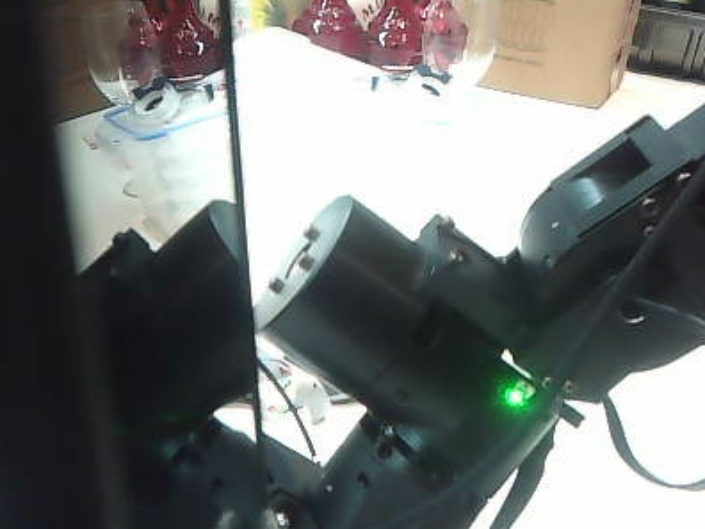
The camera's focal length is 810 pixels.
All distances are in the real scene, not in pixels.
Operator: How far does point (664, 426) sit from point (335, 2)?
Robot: Roughly 64.0 cm in a straight line.
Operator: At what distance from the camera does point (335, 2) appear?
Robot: 97.6 cm, roughly.
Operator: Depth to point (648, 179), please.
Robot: About 25.1 cm.
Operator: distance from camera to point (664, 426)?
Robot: That's 55.4 cm.
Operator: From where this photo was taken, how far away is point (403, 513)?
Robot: 28.6 cm, roughly.
